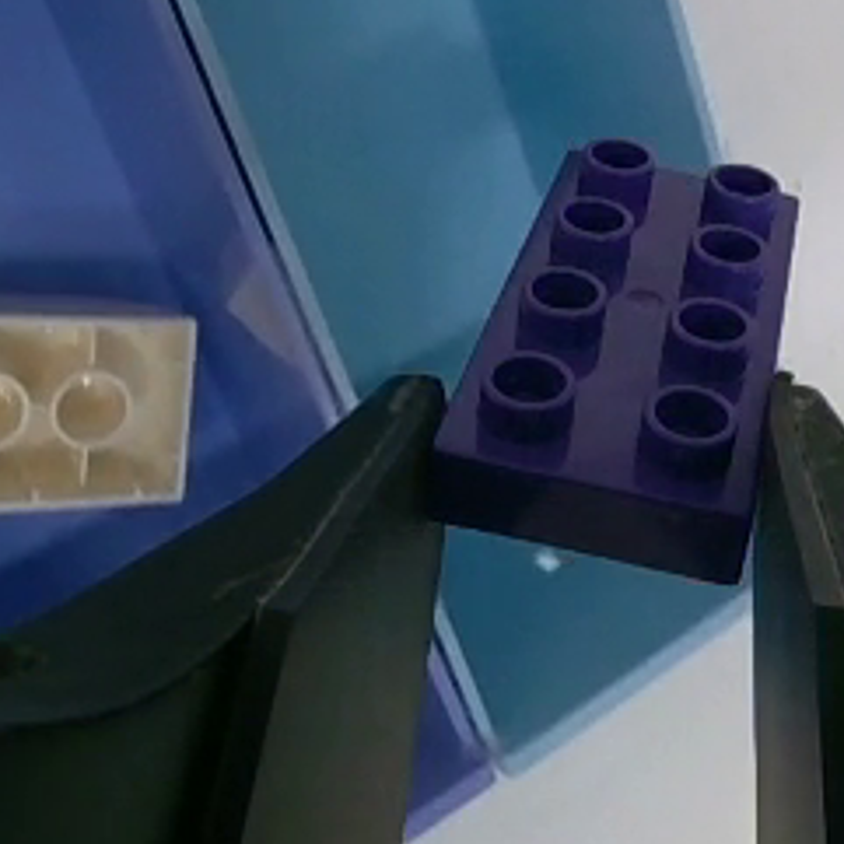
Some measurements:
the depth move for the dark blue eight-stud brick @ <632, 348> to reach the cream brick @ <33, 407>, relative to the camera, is farther
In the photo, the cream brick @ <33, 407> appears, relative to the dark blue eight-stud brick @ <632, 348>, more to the left.
